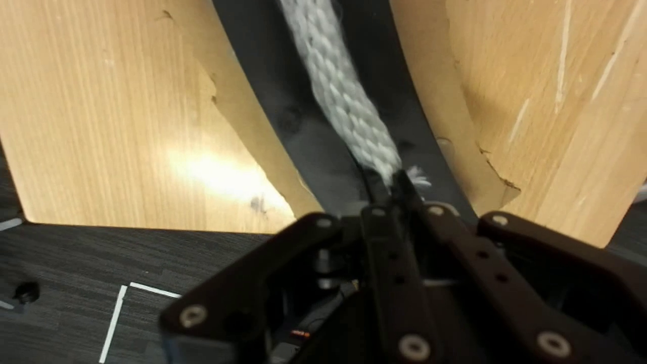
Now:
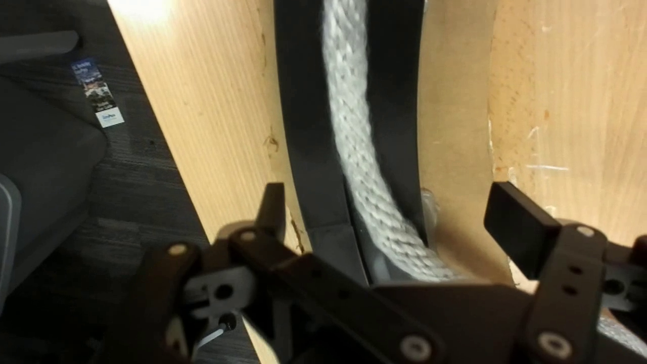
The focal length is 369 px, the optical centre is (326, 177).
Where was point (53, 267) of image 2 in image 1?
out of view
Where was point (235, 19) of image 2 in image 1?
out of view
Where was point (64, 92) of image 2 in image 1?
out of view
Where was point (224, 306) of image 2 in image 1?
on the gripper
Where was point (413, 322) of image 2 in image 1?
on the gripper
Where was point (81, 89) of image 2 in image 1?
out of view
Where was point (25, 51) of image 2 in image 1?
out of view
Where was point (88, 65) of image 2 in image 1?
out of view
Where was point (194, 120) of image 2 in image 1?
out of view
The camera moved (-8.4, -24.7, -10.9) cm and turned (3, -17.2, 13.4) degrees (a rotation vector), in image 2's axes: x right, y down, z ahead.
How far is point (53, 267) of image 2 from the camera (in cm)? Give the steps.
In image 1: out of view, so can't triangulate
Depth by eye ≈ 153.4 cm
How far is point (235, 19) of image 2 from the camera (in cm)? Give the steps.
In image 1: out of view, so can't triangulate
Depth by eye ≈ 23.0 cm
